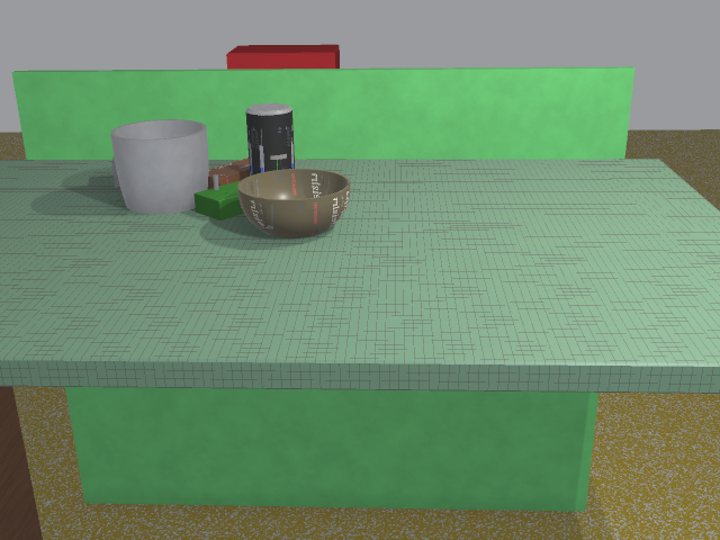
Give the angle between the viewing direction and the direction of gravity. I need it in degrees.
Approximately 68 degrees.

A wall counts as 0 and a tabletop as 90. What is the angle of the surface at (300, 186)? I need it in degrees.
Approximately 14 degrees.

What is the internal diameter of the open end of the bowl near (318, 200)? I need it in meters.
Approximately 0.135 m.

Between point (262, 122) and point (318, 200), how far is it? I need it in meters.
Approximately 0.224 m.

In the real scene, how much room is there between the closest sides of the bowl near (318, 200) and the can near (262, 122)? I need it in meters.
Approximately 0.072 m.

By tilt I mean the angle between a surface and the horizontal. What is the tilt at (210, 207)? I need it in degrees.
Approximately 90 degrees.

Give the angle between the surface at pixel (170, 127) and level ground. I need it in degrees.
Approximately 90 degrees.

